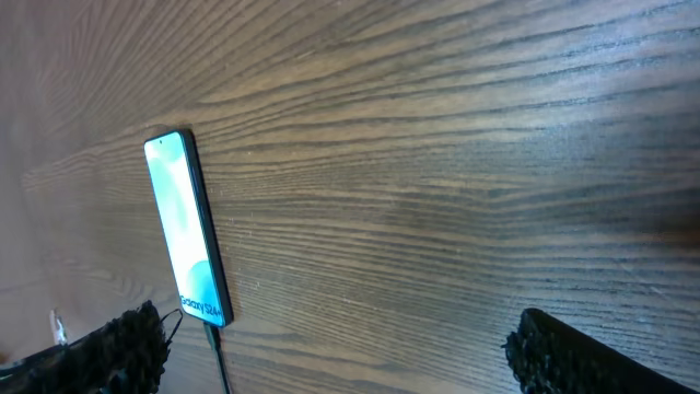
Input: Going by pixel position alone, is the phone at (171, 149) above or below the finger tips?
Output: Above.
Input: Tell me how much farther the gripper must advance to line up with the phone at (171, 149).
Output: 0.188 metres.
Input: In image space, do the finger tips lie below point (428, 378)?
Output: No.
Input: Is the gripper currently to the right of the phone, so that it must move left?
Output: Yes.
